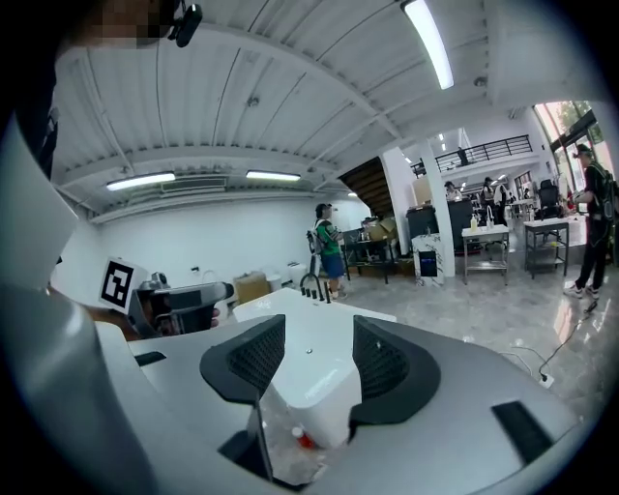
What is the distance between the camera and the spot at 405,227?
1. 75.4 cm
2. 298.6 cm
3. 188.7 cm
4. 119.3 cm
2
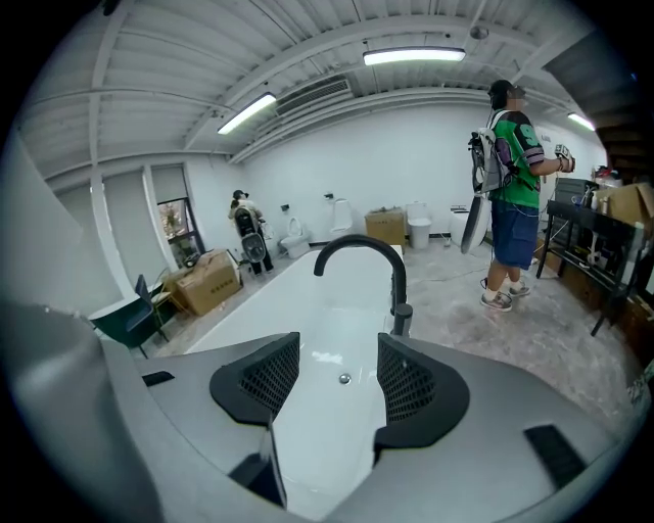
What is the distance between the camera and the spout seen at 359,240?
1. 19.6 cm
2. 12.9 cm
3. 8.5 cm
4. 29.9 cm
4
